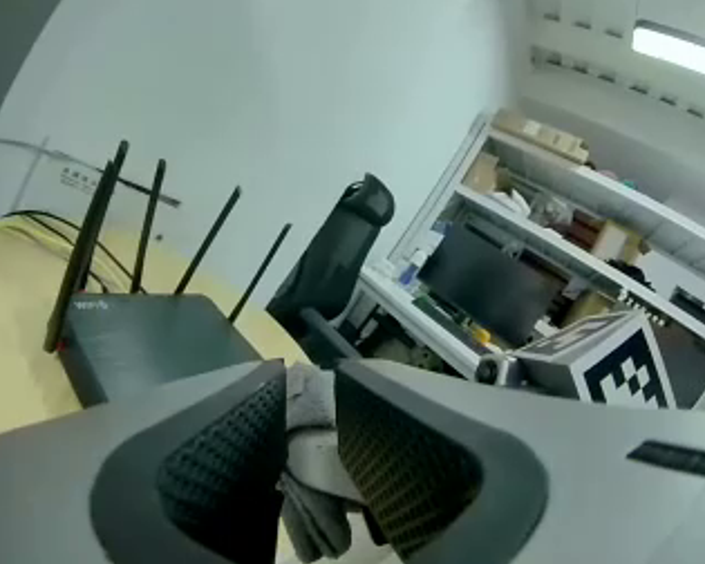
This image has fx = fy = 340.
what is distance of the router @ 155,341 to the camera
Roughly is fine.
37 centimetres

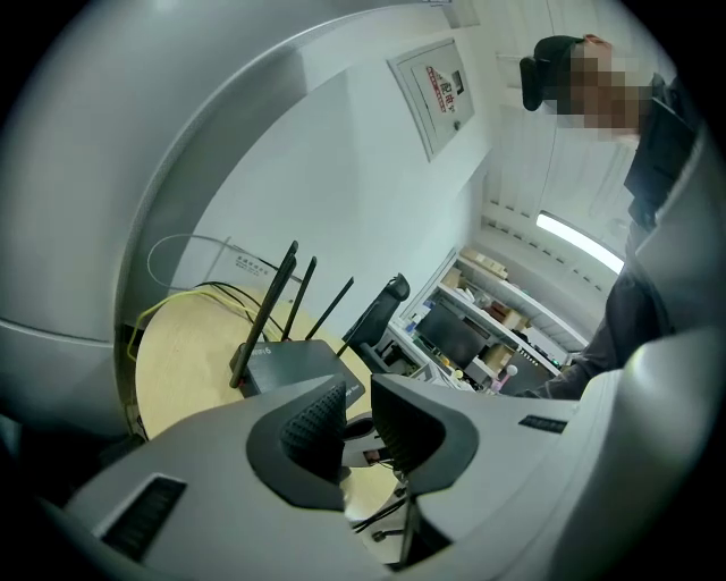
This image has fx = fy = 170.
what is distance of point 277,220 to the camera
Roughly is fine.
48 centimetres

